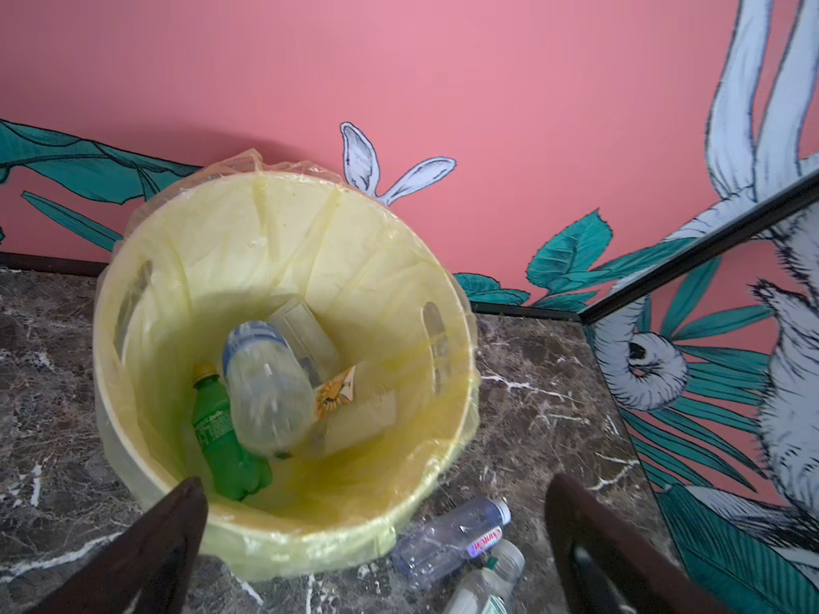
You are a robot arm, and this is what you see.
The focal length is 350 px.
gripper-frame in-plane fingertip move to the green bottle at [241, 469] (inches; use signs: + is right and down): (-5.9, 10.2)
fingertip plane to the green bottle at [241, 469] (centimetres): 21.4
